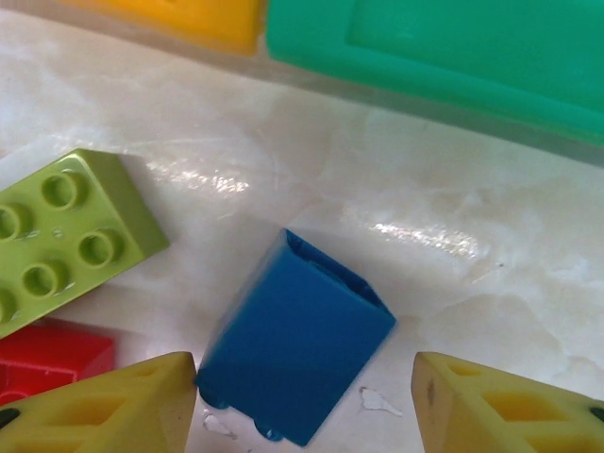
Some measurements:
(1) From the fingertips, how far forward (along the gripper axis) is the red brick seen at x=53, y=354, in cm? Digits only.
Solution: 0.6
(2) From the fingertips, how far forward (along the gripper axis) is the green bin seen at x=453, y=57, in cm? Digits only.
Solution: 1.4
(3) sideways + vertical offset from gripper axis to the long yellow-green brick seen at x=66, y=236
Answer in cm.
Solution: left: 5.9, then up: 3.1
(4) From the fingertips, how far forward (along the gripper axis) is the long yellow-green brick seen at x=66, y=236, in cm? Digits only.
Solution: 1.3
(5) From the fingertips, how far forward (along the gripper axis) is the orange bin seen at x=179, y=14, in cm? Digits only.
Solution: 1.6
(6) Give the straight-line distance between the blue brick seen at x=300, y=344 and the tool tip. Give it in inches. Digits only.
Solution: 0.6
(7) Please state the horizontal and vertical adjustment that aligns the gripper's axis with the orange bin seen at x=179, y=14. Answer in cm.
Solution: left: 2.5, then up: 7.9
